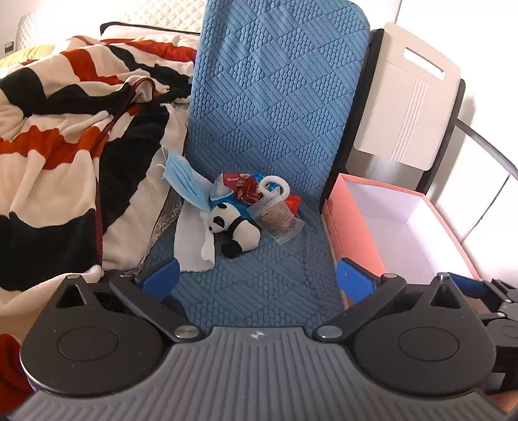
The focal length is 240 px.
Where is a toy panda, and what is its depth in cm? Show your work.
Location: (243, 231)
Edges: (219, 203), (246, 250)
Span in pixels = √((246 - 219)² + (250 - 203)²) = 54 px
Actual span ≈ 10.6 cm
Depth = focal length · actual span / span in pixels = 240 · 10.6 / 54 = 47.1 cm
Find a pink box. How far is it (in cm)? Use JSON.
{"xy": [385, 227], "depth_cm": 60.1}
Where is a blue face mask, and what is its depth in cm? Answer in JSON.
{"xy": [189, 185], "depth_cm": 50.2}
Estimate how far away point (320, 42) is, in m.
0.433
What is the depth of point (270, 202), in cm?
51.4
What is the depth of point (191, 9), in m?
0.952
